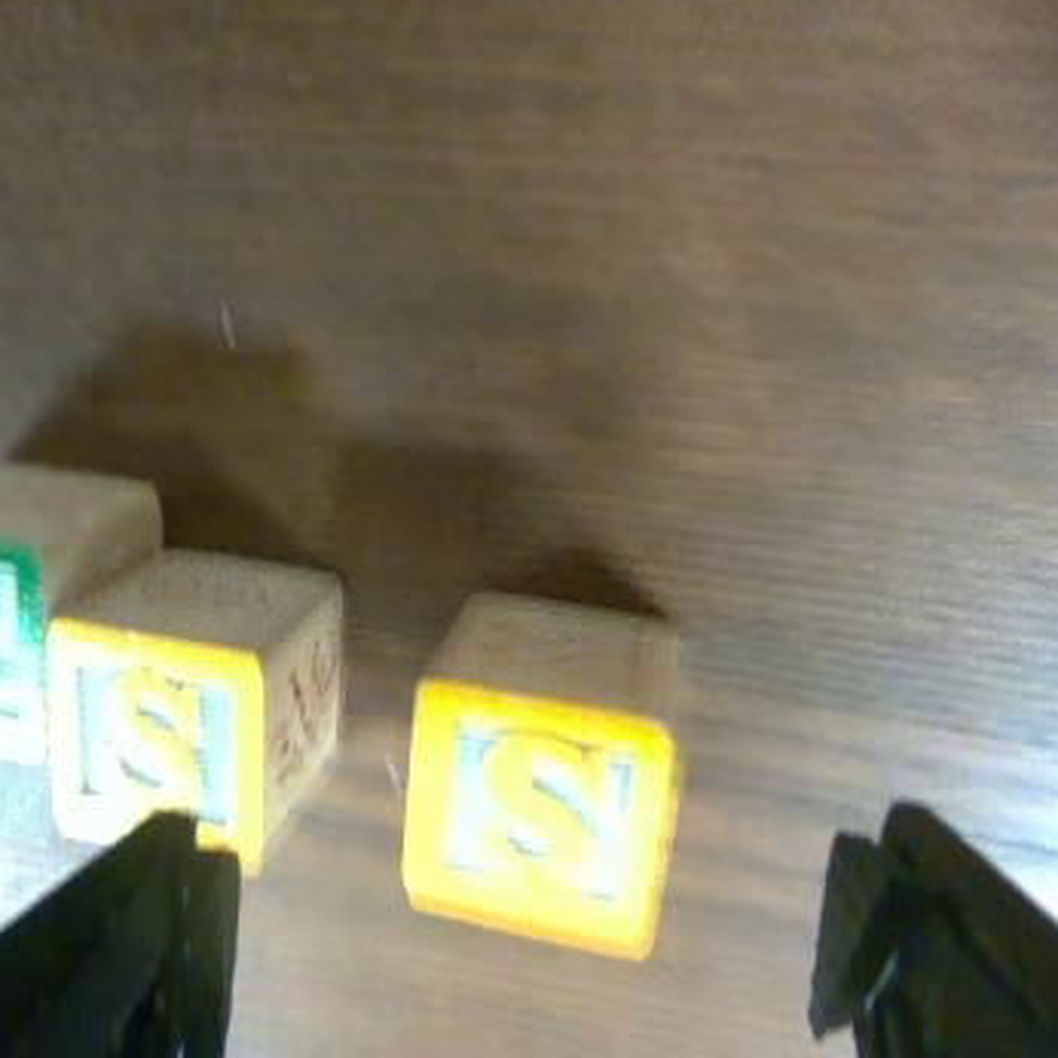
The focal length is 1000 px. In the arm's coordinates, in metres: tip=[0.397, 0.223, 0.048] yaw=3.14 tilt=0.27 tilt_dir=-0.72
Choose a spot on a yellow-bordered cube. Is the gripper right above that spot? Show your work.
Yellow-bordered cube: pixel (539, 753)
Where the gripper would land: (518, 742)
Gap right in the picture: about 0.003 m
Gap up in the picture: about -0.001 m
Picture right, in the arm's axes = (cos(yaw), sin(yaw)) = (cos(3.14), sin(3.14)) = (-1.000, 0.002)
Picture up, in the arm's axes = (-sin(yaw), cos(yaw)) = (-0.002, -1.000)
Move = gap right * picture right + gap up * picture up = 0.003 * (-1.000, 0.002) + (-0.001) * (-0.002, -1.000) = (-0.003, 0.001) m
Goal = tip + move = (0.397, 0.223) + (-0.003, 0.001) = (0.394, 0.224) m
Distance to move = sqrt((-0.003)^2 + 0.001^2) = 0.003 m
Lined up (within 0.02 m)? 0.003 < 0.02, so yes
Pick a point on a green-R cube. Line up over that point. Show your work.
Green-R cube: pixel (16, 536)
Where the gripper would land: (518, 742)
Gap right in the picture: about -0.067 m
Gap up in the picture: about 0.021 m
Picture right, in the arm's axes = (cos(yaw), sin(yaw)) = (cos(3.14), sin(3.14)) = (-1.000, 0.002)
Picture up, in the arm's axes = (-sin(yaw), cos(yaw)) = (-0.002, -1.000)
Move = gap right * picture right + gap up * picture up = -0.067 * (-1.000, 0.002) + 0.021 * (-0.002, -1.000) = (0.067, -0.021) m
Goal = tip + move = (0.397, 0.223) + (0.067, -0.021) = (0.464, 0.202) m
Distance to move = sqrt(0.067^2 + (-0.021)^2) = 0.070 m
Already lined up (within 0.02 m)? 0.070 >= 0.02, so no
